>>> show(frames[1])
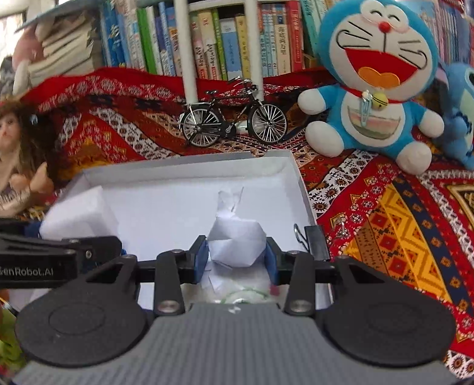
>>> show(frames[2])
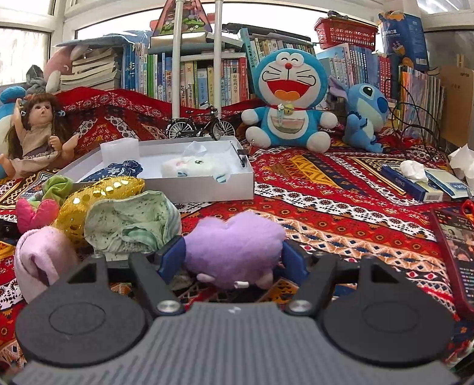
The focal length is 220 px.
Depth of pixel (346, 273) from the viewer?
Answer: 3.2 inches
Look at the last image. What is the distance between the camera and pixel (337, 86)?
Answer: 20.7 inches
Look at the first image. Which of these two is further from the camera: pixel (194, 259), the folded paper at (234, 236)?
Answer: the folded paper at (234, 236)
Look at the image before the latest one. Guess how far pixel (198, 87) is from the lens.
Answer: 13.7 inches
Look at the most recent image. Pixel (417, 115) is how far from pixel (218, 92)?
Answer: 25.0 inches
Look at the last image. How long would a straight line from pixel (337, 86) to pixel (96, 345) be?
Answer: 26.2 inches
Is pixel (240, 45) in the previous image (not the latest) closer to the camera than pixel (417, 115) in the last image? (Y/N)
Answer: Y
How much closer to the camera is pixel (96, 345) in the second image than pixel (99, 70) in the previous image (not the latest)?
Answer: 10.4 inches
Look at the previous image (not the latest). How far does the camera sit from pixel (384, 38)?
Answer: 6.7 inches
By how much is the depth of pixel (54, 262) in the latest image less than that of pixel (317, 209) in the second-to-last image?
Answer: 4.8 inches
